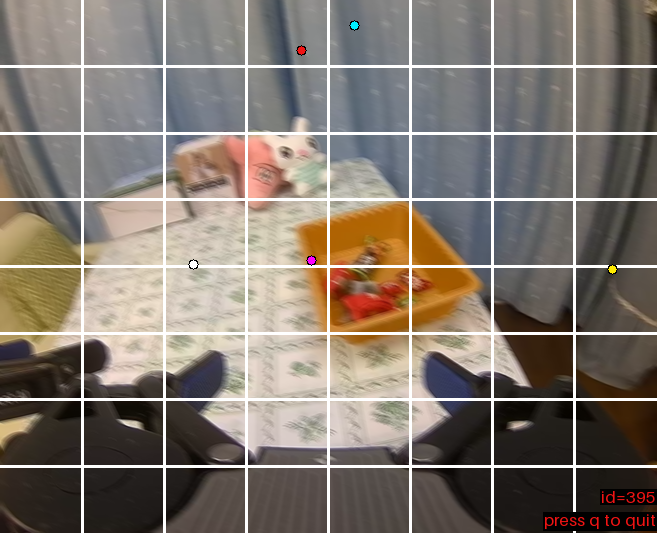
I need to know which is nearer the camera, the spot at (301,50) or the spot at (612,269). Of the spot at (612,269) and the spot at (301,50), the one nearer the lens is the spot at (301,50).
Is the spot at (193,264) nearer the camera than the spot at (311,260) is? nope
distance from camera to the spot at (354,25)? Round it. Relative to the camera, the spot at (354,25) sits at a depth of 79 cm.
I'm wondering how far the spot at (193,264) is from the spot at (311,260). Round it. The vector from the spot at (311,260) to the spot at (193,264) has a length of 30 cm.
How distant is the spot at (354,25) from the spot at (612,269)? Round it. The spot at (354,25) lies at a distance from the spot at (612,269) of about 127 cm.
